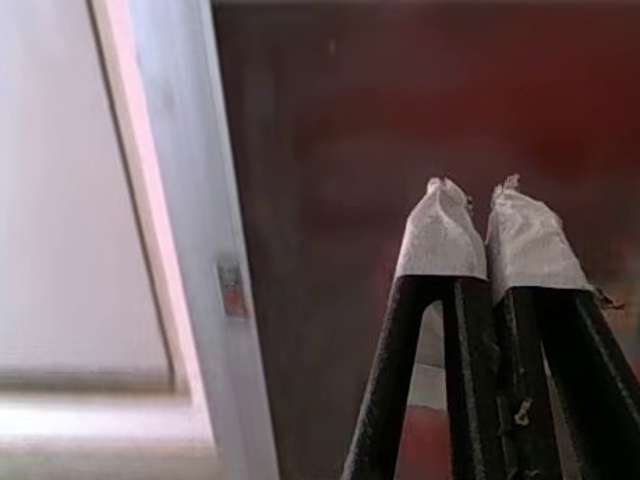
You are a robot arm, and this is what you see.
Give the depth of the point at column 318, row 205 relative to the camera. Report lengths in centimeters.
The depth is 89 cm.
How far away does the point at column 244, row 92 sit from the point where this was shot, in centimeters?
Looks like 82 cm.
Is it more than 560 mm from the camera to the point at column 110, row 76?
yes
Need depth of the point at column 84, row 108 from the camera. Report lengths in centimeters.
110 cm or so.
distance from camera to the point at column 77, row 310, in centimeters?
The point at column 77, row 310 sits about 130 cm away.
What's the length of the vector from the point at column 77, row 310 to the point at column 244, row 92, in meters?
Roughly 0.59 m in a straight line.
